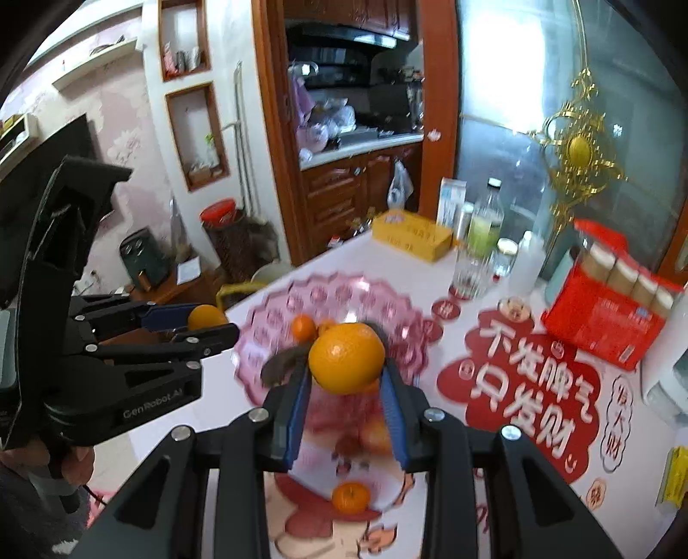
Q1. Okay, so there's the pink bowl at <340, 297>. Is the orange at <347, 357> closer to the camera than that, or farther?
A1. closer

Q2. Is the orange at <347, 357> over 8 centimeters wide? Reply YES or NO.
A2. NO

